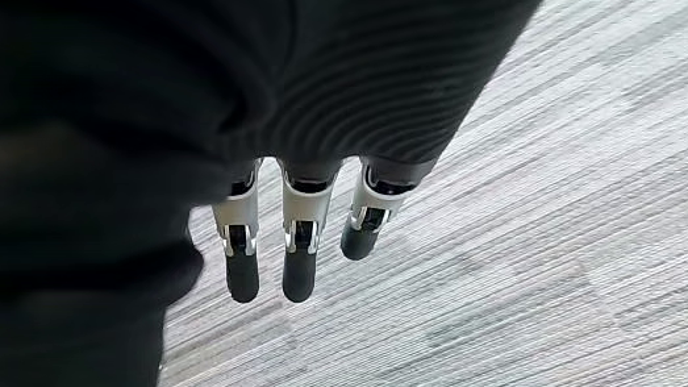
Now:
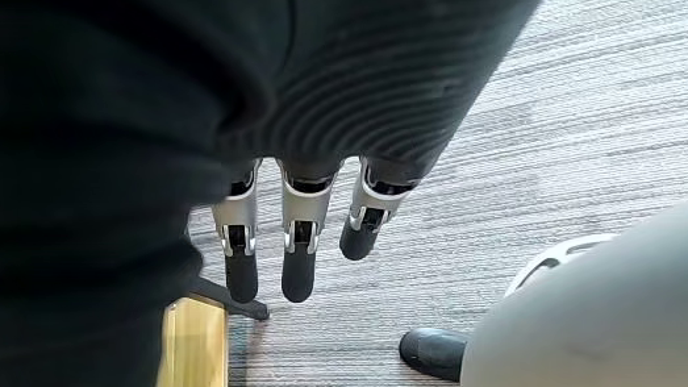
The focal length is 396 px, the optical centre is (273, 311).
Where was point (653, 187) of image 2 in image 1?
[501, 214]
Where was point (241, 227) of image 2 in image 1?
on the gripper
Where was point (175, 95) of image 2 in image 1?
on the gripper
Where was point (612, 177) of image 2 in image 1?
[465, 215]
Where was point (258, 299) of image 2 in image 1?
out of view
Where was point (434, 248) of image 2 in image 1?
[344, 318]
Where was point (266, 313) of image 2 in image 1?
out of view
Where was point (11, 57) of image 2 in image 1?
on the gripper
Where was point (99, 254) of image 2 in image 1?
on the gripper
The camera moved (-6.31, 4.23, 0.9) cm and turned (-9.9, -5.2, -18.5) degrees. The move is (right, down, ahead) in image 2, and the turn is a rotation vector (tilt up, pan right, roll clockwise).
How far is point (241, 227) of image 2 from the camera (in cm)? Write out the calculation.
Same point in image 1: it moves with the camera, so can't triangulate
Depth by eye ≈ 14.3 cm
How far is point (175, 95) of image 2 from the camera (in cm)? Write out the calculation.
Same point in image 1: it moves with the camera, so can't triangulate
Depth by eye ≈ 4.6 cm
